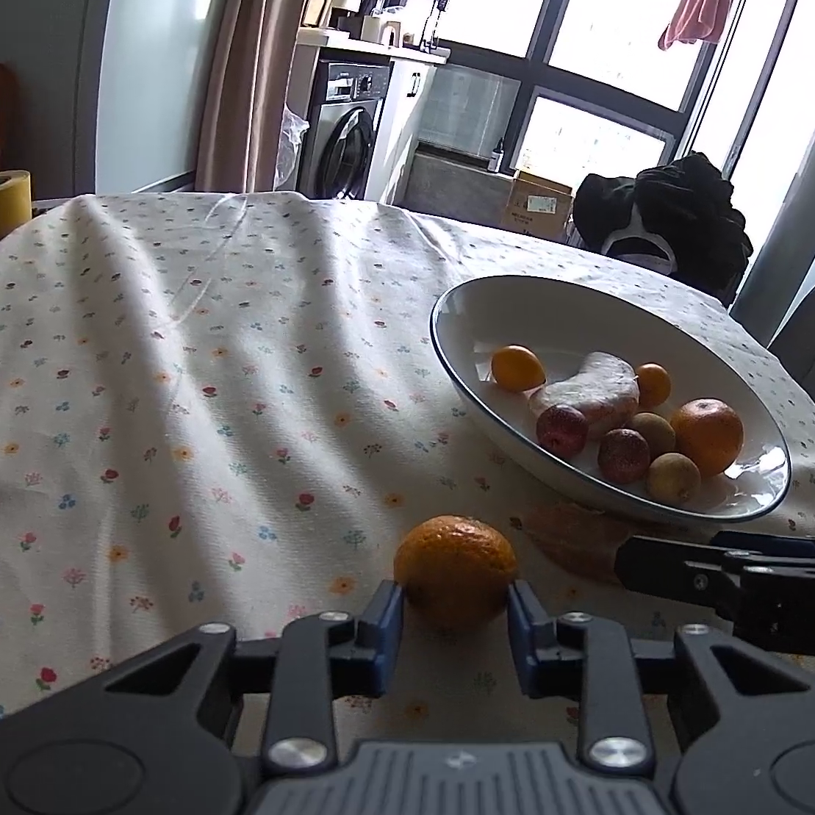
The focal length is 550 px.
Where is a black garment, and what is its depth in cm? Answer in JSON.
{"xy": [671, 209], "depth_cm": 109.0}
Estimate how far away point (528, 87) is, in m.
2.26
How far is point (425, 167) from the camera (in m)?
2.56
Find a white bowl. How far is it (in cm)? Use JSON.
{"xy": [465, 297], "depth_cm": 29.5}
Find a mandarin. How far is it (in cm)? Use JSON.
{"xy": [456, 569], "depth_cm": 14.4}
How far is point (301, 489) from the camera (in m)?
0.21
